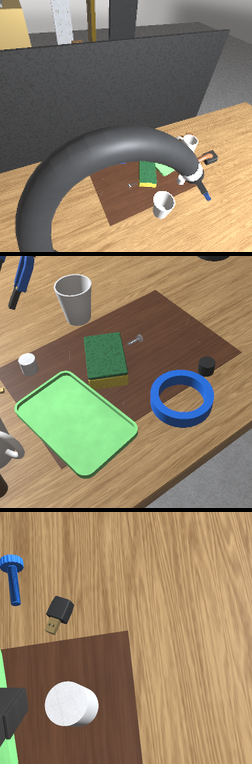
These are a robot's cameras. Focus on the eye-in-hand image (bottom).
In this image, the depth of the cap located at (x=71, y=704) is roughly 224 mm.
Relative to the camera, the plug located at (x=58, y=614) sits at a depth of 265 mm.
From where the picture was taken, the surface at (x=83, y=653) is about 264 mm away.
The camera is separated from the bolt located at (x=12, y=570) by 284 mm.
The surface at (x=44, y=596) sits 286 mm from the camera.
